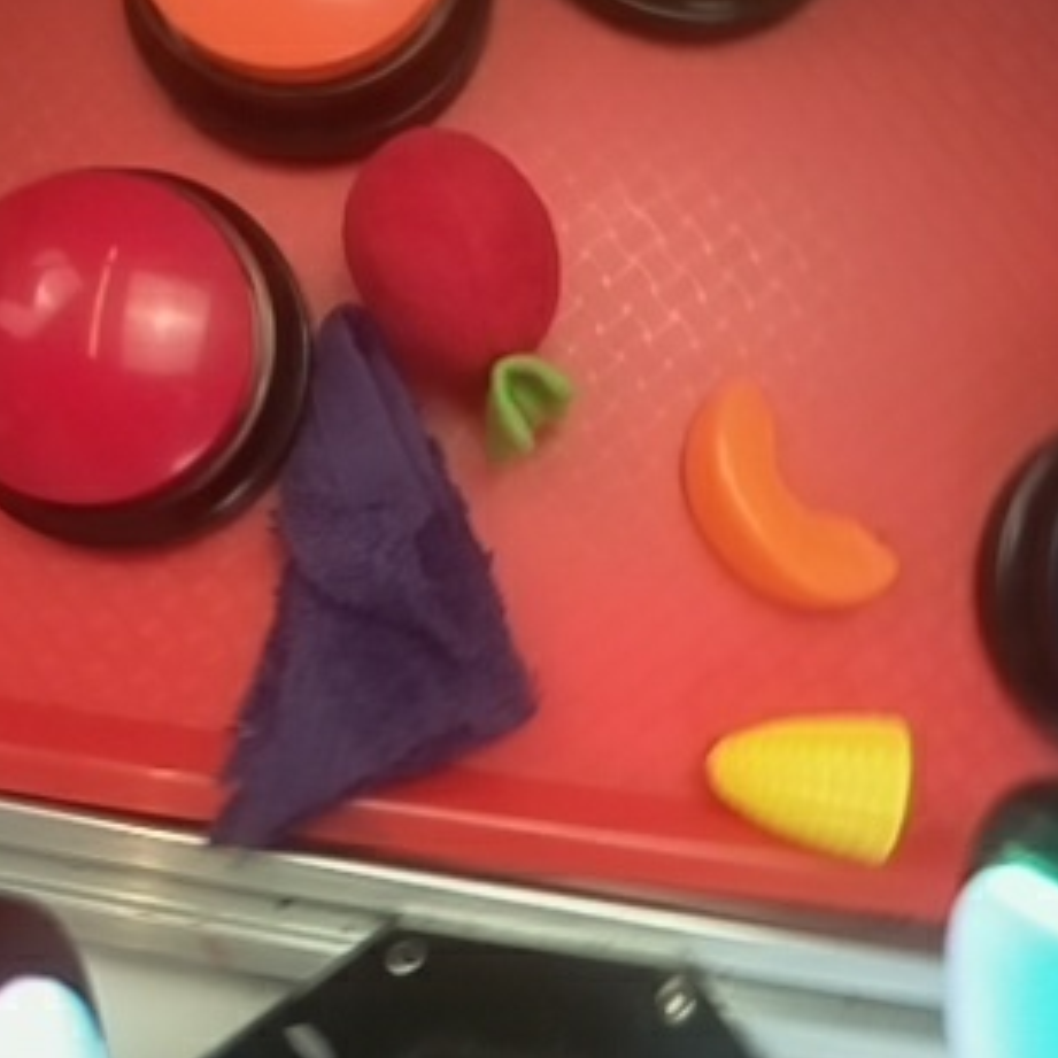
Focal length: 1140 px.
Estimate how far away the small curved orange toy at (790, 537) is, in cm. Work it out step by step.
Physical span ~ 5.6 cm
Opposite edges: (694, 421), (848, 607)
Span in the image = sqrt((848 - 694)**2 + (607 - 421)**2) = 241 px
Distance from the camera = focal length * physical span / span in the image = 1140 * 5.6 / 241 = 26.5 cm
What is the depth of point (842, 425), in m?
0.272
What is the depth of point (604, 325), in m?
0.270
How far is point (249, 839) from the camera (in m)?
0.249
